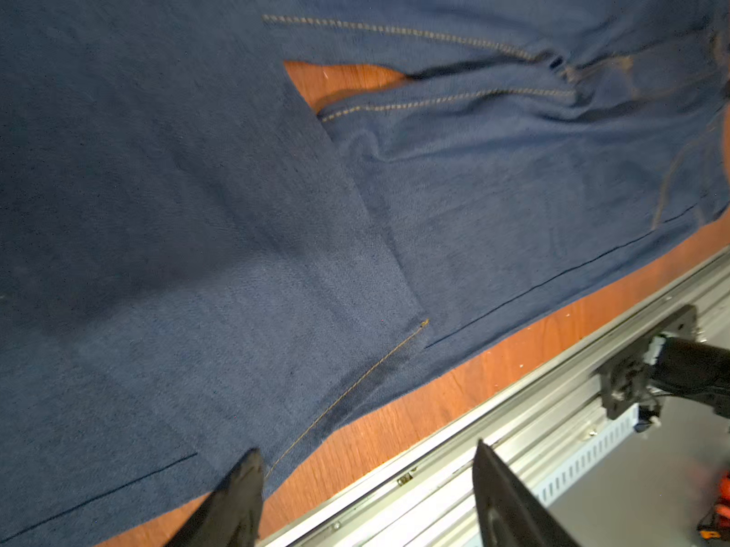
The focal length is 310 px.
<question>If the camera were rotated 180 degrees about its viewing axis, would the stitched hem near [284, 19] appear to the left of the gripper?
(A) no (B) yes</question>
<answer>(A) no</answer>
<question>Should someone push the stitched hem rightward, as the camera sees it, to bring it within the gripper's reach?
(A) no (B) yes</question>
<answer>(B) yes</answer>
